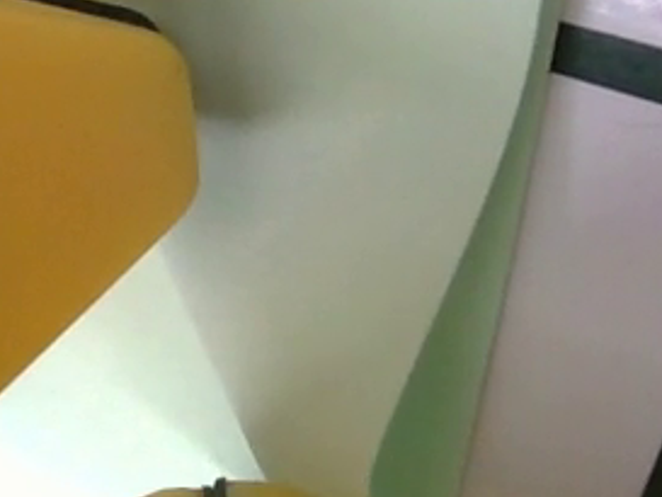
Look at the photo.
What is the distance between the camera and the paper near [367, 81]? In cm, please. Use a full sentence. Relative to the camera, the paper near [367, 81] sits at a depth of 8.7 centimetres.
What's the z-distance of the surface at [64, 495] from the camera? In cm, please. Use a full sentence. From the lens, the surface at [64, 495] is about 12.2 centimetres away.
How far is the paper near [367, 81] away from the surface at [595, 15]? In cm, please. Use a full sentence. Taking depth into account, the paper near [367, 81] and the surface at [595, 15] are 2.0 centimetres apart.
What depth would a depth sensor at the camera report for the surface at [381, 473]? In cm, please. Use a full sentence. The range from the camera to the surface at [381, 473] is 9.6 centimetres.
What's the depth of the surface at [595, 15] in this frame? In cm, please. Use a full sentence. The depth at the surface at [595, 15] is 7.6 centimetres.
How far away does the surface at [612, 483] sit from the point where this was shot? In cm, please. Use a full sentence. The photo places the surface at [612, 483] at a depth of 8.4 centimetres.
